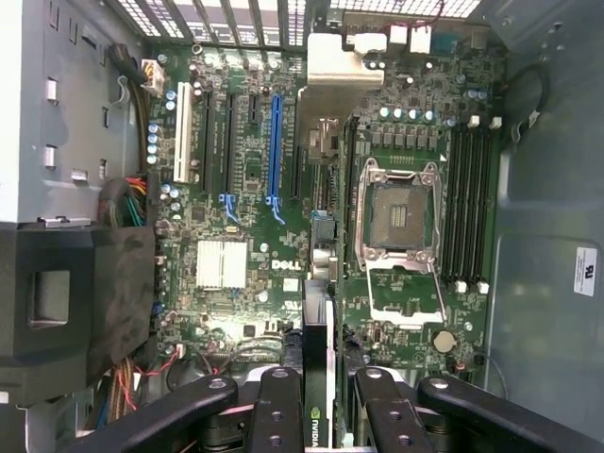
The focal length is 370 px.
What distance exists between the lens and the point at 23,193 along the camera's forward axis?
0.195 metres

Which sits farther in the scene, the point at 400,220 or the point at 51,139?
the point at 400,220

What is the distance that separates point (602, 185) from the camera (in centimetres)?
21.9

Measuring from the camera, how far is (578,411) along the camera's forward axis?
22.6cm

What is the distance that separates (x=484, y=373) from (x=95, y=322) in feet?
1.081

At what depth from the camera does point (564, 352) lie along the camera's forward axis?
0.242m

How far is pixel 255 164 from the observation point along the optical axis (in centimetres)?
33.5

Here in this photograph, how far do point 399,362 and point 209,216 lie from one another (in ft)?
0.733

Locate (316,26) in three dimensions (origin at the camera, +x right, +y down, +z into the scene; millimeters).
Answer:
(13, -170, 307)

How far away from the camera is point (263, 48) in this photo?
0.330 m

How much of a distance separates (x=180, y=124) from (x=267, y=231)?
4.75 inches

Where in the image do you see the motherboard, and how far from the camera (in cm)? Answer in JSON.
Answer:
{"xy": [237, 312], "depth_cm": 34.1}

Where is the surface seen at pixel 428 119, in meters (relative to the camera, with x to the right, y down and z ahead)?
(0.115, -0.100, 0.332)

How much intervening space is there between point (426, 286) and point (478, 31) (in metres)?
0.225

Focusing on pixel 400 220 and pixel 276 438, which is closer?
pixel 276 438

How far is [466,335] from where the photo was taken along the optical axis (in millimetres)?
348

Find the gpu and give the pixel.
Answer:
(316,369)

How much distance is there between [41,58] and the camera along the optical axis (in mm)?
205

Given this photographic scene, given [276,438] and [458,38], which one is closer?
[276,438]
